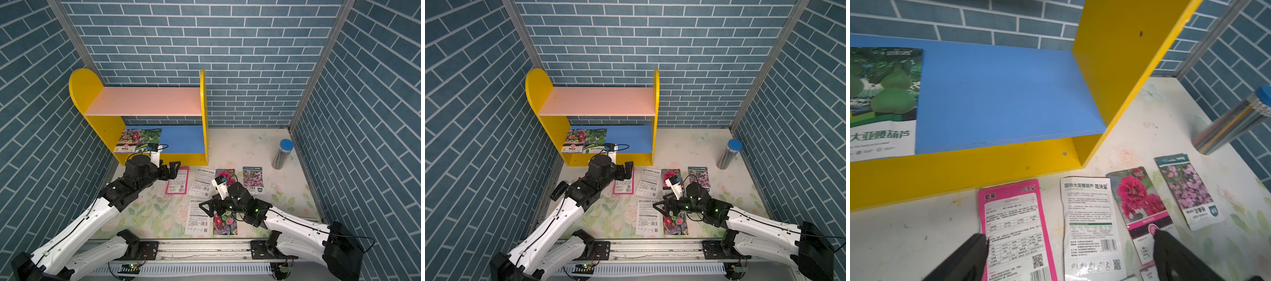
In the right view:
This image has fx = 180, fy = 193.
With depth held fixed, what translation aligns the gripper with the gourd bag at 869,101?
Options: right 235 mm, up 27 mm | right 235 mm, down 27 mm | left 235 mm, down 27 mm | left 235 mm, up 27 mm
left 235 mm, up 27 mm
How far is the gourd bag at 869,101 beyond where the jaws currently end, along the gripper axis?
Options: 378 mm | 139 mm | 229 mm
139 mm
